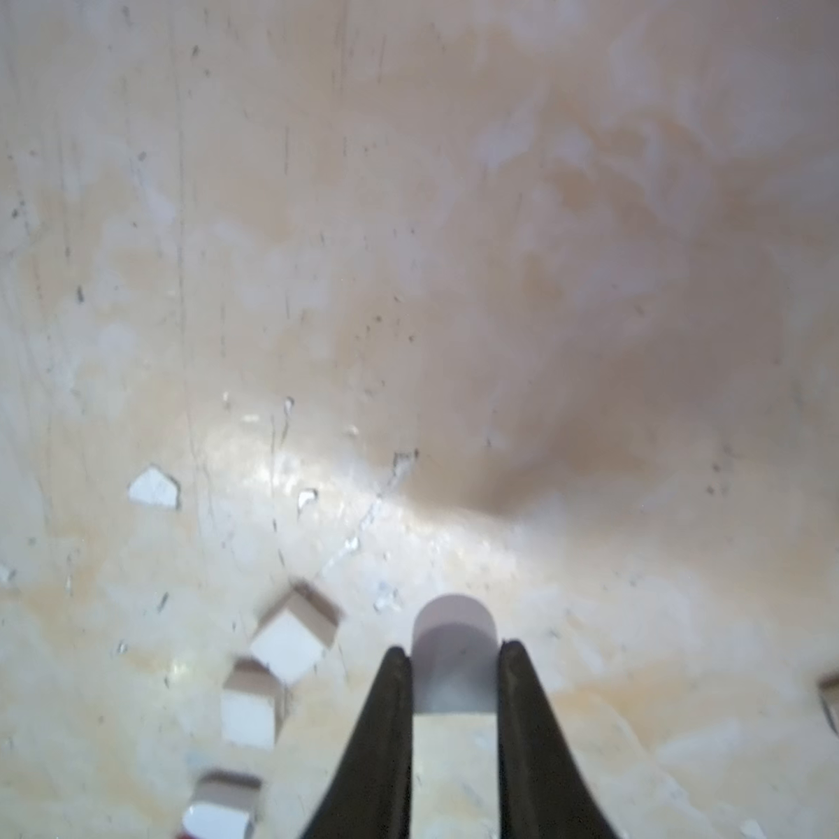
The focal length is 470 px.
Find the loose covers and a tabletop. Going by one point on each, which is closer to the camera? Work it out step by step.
Loose covers: pixel (291, 644), depth ≈ 12.6 cm
Tabletop: pixel (447, 219), depth ≈ 10.1 cm
Depths: 10.1 < 12.6
Closer to the camera: tabletop
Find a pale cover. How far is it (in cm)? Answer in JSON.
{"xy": [454, 619], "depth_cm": 8.8}
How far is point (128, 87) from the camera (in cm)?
9.7
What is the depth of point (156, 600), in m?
0.132
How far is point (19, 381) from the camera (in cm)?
11.6
